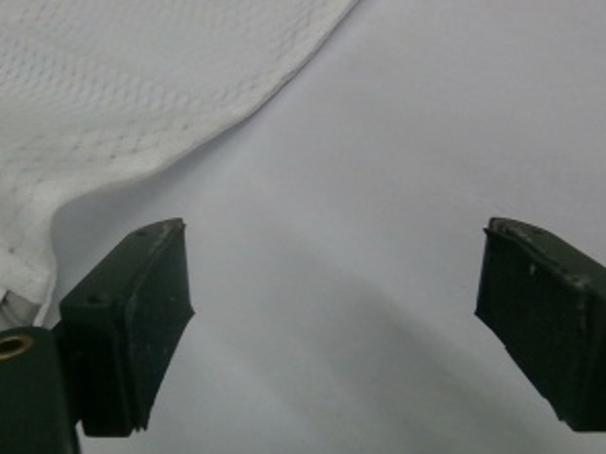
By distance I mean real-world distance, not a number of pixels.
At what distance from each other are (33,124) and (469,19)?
193 millimetres

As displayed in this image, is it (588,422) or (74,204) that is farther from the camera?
(74,204)

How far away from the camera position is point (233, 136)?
17.3 centimetres

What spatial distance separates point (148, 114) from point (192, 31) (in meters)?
0.054

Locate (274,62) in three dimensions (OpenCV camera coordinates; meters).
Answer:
(-0.012, -0.071, 0.193)

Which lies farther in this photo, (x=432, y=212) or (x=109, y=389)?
(x=432, y=212)

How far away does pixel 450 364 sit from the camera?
0.119 metres

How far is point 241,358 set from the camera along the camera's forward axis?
0.128 m

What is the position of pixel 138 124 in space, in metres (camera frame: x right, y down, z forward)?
(-0.066, -0.041, 0.180)

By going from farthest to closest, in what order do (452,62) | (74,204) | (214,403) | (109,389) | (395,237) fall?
(452,62)
(74,204)
(395,237)
(214,403)
(109,389)

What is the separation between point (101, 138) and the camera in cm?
17.7

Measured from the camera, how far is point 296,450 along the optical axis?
113mm

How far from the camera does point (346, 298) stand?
0.133m

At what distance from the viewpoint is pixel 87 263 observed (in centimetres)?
14.9

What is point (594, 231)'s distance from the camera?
0.450 feet

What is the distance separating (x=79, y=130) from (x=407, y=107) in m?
0.132

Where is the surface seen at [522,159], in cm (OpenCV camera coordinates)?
(7.7, -2.4, 15.5)

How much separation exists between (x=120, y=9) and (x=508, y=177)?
20.2 centimetres

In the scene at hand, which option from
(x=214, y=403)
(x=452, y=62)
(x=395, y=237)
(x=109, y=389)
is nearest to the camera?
(x=109, y=389)

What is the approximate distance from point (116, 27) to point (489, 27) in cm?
17.4

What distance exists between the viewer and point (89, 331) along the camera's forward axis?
0.221 ft

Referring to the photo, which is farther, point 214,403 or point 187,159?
point 187,159

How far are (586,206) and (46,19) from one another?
260 millimetres
